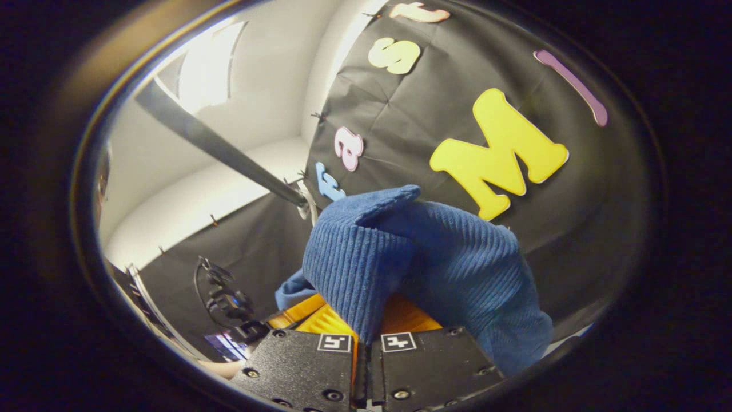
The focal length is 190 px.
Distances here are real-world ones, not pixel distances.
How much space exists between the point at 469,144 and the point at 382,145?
35.0 centimetres

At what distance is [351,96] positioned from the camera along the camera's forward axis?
0.712 meters

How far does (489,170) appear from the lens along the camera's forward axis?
416 millimetres

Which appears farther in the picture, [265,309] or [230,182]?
[230,182]

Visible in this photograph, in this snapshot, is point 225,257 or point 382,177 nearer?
point 382,177

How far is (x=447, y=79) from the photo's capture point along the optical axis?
399mm

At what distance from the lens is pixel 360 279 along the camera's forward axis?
89mm

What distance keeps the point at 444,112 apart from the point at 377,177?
0.398 meters

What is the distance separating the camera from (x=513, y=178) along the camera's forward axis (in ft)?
1.209

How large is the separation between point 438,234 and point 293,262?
1428mm

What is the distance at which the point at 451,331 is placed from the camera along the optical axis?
0.205ft

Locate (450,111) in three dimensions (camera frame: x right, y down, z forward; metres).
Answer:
(0.255, -0.340, 0.442)

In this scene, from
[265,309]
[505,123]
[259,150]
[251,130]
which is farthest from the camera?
[259,150]

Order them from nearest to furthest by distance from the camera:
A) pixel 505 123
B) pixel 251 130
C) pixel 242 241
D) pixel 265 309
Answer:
pixel 505 123 < pixel 265 309 < pixel 242 241 < pixel 251 130

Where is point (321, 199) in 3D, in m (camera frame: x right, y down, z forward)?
(-0.275, -0.077, 1.087)

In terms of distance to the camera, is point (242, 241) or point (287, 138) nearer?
point (242, 241)

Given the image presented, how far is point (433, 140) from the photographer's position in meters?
0.521

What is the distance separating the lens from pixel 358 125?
74.2 cm

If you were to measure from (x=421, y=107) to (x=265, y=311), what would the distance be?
5.143 feet

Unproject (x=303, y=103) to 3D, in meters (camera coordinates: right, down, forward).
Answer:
(-0.744, -1.436, 1.735)

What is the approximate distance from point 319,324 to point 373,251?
0.057 m

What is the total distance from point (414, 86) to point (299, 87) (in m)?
1.694

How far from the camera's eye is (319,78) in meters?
1.340
